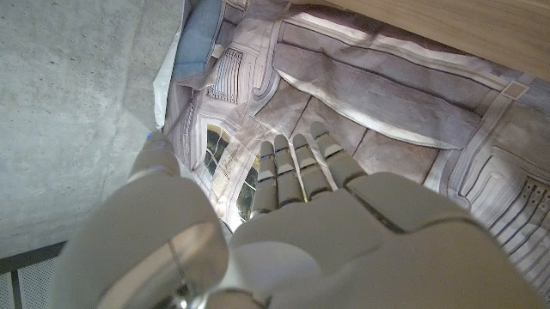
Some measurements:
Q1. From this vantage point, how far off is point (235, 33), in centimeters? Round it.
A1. 69

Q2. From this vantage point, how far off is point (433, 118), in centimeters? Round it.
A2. 44

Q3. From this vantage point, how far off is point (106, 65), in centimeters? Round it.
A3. 79

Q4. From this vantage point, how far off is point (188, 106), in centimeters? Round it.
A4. 91

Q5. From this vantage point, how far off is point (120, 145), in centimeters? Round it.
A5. 101

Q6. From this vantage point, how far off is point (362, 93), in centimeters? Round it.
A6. 52

